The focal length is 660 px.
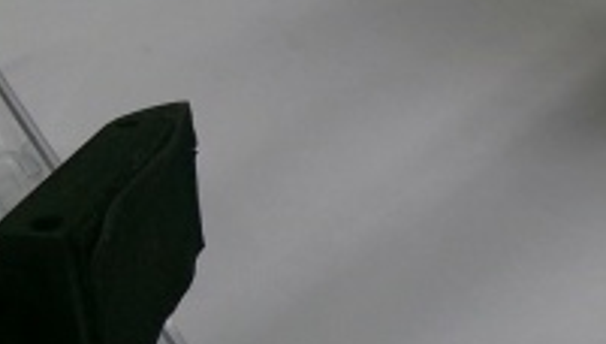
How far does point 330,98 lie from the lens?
0.948ft

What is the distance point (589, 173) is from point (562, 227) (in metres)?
0.032

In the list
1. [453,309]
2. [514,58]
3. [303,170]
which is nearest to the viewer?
[453,309]

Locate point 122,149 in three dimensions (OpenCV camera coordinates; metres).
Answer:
(-0.023, -0.003, 0.090)

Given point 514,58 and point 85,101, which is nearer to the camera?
point 85,101

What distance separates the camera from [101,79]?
28.6 centimetres

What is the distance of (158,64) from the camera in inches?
11.49

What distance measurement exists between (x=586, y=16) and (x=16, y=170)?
0.276 metres

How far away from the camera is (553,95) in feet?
0.978

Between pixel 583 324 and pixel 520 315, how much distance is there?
2.6 cm

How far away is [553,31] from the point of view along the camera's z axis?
31.8 cm

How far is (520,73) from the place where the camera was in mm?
304

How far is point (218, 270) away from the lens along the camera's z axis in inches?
9.75

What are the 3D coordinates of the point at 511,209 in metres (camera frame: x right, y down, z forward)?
(0.088, 0.016, 0.267)

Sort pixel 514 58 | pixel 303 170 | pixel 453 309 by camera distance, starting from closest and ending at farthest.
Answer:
pixel 453 309 < pixel 303 170 < pixel 514 58

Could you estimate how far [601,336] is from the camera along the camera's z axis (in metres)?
0.242

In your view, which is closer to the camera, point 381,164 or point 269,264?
point 269,264

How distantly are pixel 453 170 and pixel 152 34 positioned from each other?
0.479ft

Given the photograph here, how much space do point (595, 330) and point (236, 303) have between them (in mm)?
137

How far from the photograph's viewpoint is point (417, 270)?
0.252m

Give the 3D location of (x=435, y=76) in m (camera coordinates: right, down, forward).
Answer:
(0.062, -0.044, 0.299)

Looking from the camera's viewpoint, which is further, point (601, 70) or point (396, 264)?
point (601, 70)
